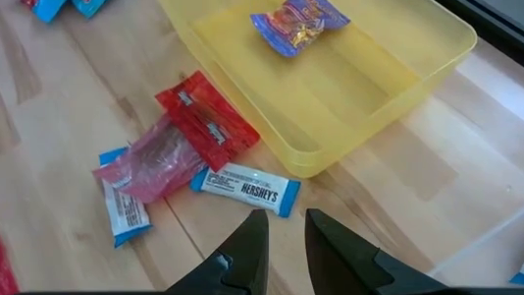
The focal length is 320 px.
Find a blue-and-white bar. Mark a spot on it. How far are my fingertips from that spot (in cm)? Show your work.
Where the fingertips would meet: pixel (295, 227), depth ≈ 10.9 cm
Blue-and-white bar: pixel (244, 186), depth ≈ 27.3 cm
Ahead = object depth − fingertip depth = 27.3 − 10.9 = 16.4 cm
Right of the fingertips ≈ -2.7 cm
Down from the fingertips ≈ -0.7 cm
Distance = √(ahead² + right² + down²) = √(16.4² + (-2.7)² + (-0.7)²) = 16.6 cm
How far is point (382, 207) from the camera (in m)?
0.268
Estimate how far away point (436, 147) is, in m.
0.287
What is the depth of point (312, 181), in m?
0.282
